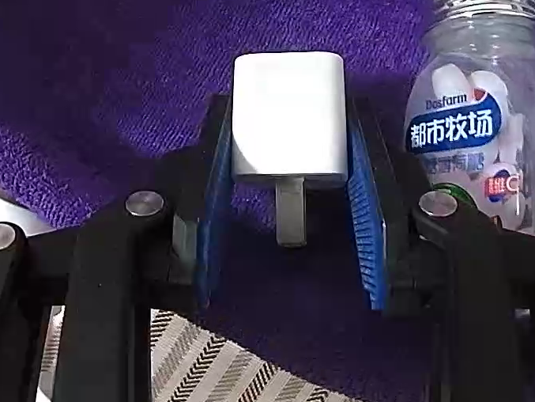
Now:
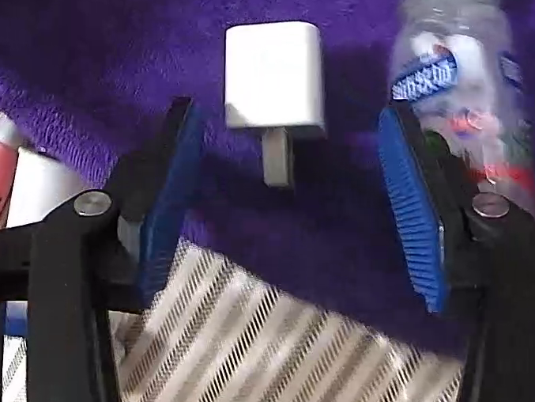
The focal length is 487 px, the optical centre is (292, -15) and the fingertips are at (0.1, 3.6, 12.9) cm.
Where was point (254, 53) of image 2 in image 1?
[268, 87]
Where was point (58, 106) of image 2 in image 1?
[28, 136]
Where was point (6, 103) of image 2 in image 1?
out of view
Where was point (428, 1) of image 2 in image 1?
[461, 34]
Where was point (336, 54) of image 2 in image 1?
[357, 91]
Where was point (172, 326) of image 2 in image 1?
[165, 382]
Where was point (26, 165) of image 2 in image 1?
out of view
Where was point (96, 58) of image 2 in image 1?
[76, 82]
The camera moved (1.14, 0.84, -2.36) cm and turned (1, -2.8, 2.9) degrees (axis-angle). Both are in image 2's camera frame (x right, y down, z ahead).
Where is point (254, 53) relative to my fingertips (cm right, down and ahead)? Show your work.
Same point in image 1: (268, 87)
Lens distortion: small
Without the rotation = (268, 87) rotated by (-1, 2.8, -2.9) degrees = (297, 96)
Shift in x = 297 - 254 = 43 px
Pixels from centre = 297 - 292 = 5 px
Depth = (focal length × move right - pixels from centre × move ahead) / shift = (487 × 1.14 - 5 × (-2.36)) / 43 = (555.18 - (-11.8)) / 43 = 566.98 / 43 = 13.2 cm
Right of the camera = (x - centre x) × depth / focal length = (254 - 292) × 13.2 / 487 = -1.0 cm
Down from the camera = (y - centre y) × depth / focal length = (53 - (-15)) × 13.2 / 487 = 1.8 cm
From the fingertips = (right, down, depth) - fingertips = (-1.0, 1.8, 13.2) - (0.1, 3.6, 12.9) = (-1.1, -1.8, 0.3) cm
Between the fingers? maybe
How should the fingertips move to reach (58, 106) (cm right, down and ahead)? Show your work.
Same point in image 1: (28, 136)
Lens distortion: too large to triangulate
Depth by eye ≈ 12.6 cm
Right of the camera ≈ -6.7 cm
Down from the camera ≈ 3.5 cm
From the fingertips = (right, down, depth) - fingertips = (-6.7, 3.5, 12.6) - (0.1, 3.6, 12.9) = (-6.8, -0.1, -0.3) cm
Between the fingers? no
